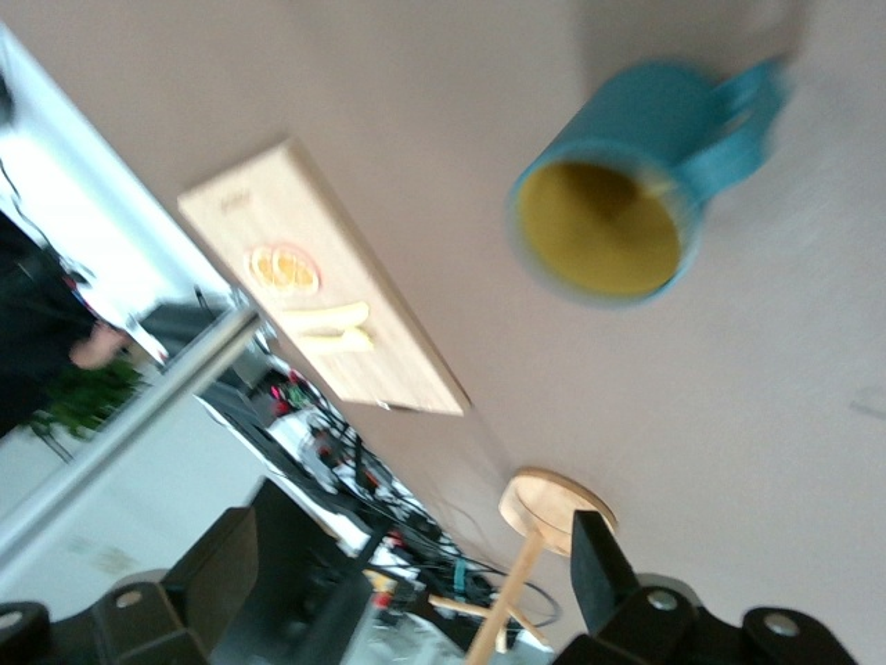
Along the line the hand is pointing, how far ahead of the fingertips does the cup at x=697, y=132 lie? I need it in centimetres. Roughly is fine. 8cm.
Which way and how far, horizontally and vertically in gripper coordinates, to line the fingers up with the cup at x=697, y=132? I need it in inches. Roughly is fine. Right by 5in / up by 6in.
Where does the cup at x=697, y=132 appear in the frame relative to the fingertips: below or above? Above.
